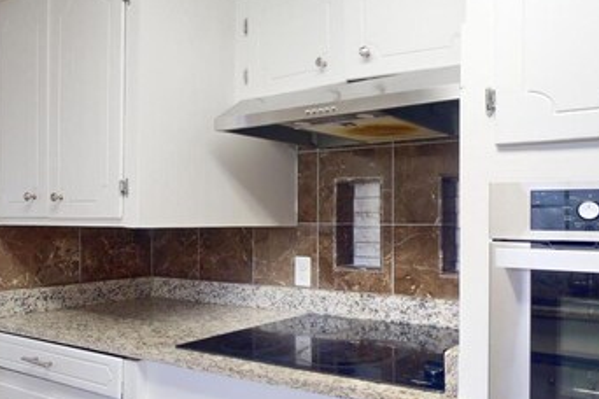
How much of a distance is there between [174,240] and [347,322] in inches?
44.4

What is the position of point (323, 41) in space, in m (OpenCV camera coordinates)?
(0.09, -0.53, 1.82)

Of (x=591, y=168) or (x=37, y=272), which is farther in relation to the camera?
(x=37, y=272)

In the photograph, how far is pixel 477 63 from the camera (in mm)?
1106

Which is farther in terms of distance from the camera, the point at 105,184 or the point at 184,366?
the point at 105,184

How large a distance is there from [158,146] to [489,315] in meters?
1.27

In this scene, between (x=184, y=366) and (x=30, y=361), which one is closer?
(x=184, y=366)

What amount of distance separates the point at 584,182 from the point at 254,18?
1451mm

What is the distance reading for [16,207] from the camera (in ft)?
7.46

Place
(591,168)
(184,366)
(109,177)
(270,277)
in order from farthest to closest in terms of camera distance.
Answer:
(270,277)
(109,177)
(184,366)
(591,168)

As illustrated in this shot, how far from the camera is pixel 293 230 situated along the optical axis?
2.23 m

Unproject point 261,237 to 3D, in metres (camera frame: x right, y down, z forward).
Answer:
(-0.14, 0.16, 2.34)

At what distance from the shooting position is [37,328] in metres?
2.15

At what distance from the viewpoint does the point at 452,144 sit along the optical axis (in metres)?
1.77

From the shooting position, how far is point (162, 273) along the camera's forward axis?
2.81m

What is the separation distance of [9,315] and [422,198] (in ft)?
5.79

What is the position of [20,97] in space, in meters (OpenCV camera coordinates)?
(-1.03, -0.39, 2.28)

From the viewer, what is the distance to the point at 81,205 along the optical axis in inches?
79.8

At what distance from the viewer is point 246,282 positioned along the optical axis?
2395 mm

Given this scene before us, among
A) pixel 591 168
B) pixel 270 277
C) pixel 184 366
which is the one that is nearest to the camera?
pixel 591 168

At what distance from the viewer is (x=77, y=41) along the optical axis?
2.05 meters

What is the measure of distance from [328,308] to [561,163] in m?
1.27

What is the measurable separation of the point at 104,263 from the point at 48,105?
2.81 ft
